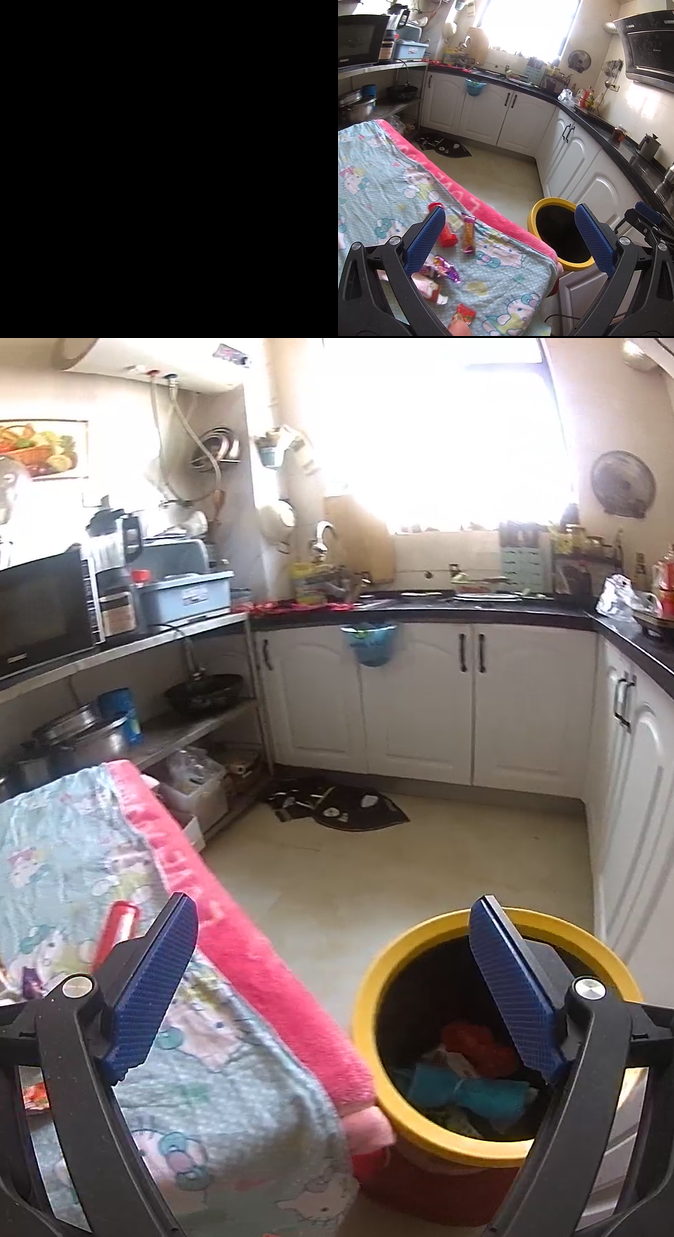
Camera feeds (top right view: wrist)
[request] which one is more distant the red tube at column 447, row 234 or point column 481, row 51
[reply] Point column 481, row 51 is deeper.
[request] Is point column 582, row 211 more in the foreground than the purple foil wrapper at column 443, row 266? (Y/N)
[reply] Y
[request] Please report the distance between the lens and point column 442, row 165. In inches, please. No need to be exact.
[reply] Estimated at 50 inches.
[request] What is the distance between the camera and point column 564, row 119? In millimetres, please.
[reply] Estimated at 1139 millimetres.
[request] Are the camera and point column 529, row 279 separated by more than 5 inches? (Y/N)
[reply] Y
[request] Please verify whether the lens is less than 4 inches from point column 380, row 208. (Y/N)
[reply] N
